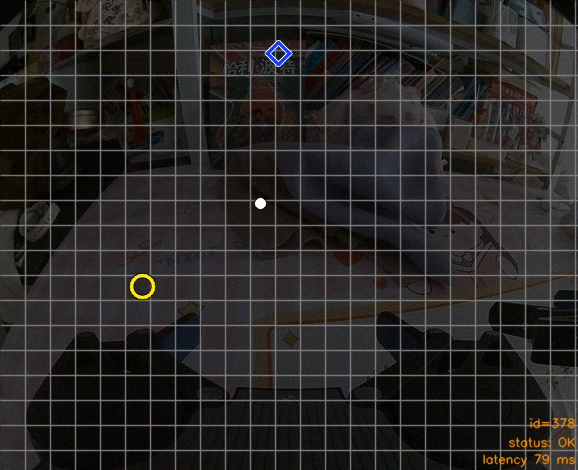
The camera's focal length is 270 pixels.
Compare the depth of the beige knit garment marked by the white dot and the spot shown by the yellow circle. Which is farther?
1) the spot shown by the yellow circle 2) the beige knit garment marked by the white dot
2
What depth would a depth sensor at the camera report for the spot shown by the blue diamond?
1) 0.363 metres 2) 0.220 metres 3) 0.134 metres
1
